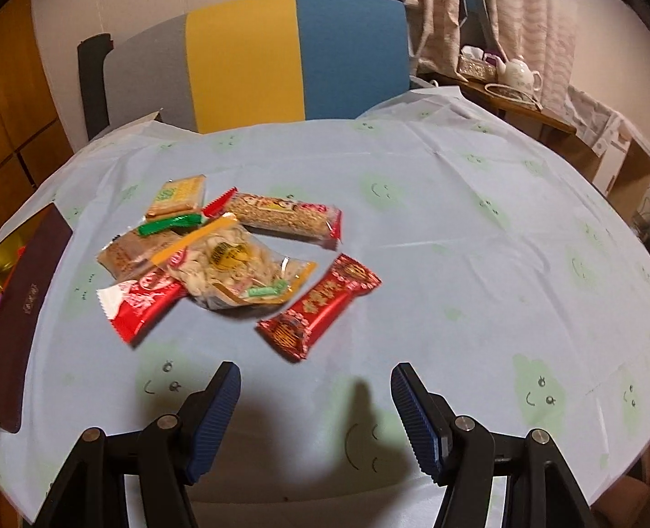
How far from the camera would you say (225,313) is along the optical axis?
17.7 cm

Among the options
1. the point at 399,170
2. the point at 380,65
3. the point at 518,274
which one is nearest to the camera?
the point at 518,274

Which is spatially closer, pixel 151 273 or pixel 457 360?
pixel 457 360

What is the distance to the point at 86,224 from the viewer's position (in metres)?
0.263

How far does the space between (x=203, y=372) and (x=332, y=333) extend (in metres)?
0.083

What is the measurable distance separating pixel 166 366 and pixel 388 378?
0.137m

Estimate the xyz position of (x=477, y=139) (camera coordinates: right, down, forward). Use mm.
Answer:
(268, -227, 408)

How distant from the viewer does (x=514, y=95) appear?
2.346 ft

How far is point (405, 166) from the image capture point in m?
0.316

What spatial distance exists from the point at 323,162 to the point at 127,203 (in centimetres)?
24.9

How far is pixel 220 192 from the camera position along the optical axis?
0.280 metres

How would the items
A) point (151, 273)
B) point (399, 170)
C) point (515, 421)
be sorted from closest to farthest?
point (515, 421) → point (151, 273) → point (399, 170)

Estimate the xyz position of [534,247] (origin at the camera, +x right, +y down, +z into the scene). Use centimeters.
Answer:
(21.0, -2.2, 22.5)

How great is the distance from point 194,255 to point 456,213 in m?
0.236

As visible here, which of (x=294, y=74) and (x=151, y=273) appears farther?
(x=294, y=74)

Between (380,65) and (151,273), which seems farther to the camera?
(380,65)

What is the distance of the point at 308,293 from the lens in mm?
170

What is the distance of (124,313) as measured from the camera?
148mm

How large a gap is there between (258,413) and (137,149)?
0.496 m

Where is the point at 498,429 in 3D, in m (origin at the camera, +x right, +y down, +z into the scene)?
(0.103, 0.092, 0.119)

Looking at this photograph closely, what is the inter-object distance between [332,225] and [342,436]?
149mm

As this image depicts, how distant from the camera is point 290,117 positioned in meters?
0.858

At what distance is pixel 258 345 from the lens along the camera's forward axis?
162 millimetres
